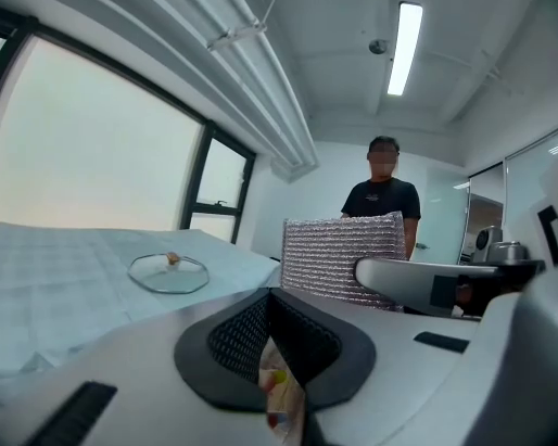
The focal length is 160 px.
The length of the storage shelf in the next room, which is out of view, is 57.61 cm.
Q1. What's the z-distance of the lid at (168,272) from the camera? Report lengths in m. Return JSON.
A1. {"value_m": 0.55}

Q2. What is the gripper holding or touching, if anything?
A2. The gripper seems to have a small, partly hidden item with red and yellow colours between its dark jaws.

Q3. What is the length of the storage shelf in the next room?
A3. The storage shelf in the next room is 57.61 cm long.

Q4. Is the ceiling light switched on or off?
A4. Switched on

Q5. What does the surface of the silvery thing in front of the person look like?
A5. Shiny, with ridged rows

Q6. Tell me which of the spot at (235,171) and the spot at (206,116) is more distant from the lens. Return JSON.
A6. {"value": "spot at (235,171)"}

